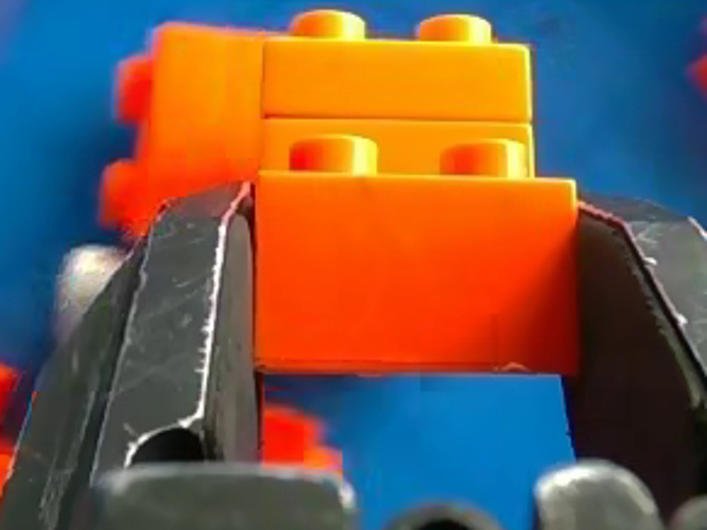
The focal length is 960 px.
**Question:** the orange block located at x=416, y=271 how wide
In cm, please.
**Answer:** It measures about 1.9 centimeters.

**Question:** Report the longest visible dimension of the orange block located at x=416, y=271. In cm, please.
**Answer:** I'd guess 3.1 centimeters.

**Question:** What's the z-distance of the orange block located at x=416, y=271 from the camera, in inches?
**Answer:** I'd say 3.7 inches.

